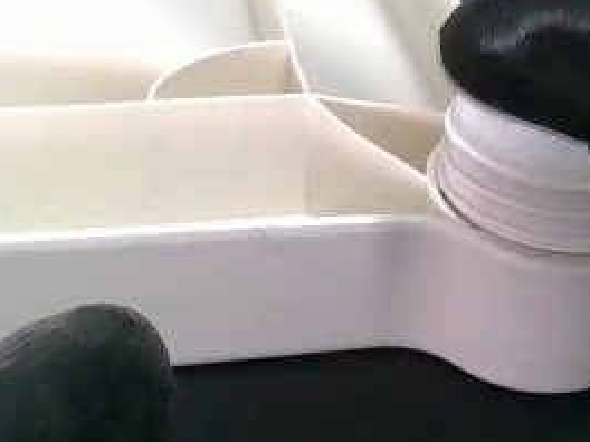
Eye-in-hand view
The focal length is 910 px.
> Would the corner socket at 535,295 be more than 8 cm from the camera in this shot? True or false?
True
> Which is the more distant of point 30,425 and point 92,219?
Point 92,219
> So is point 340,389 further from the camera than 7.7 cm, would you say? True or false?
True
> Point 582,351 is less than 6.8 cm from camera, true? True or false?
False
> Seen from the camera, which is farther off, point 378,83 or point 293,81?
Point 378,83
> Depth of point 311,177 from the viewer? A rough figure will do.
16 cm
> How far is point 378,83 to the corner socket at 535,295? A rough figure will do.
11 cm
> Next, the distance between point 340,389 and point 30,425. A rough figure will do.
9 cm
